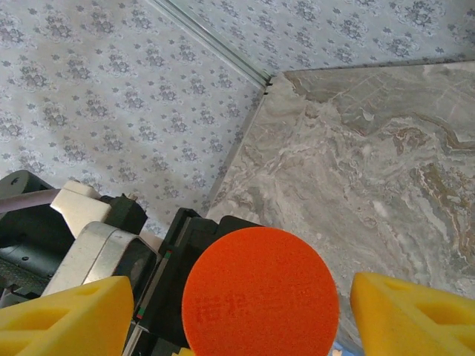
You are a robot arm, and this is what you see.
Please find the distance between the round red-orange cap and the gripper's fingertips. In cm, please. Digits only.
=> 0.7
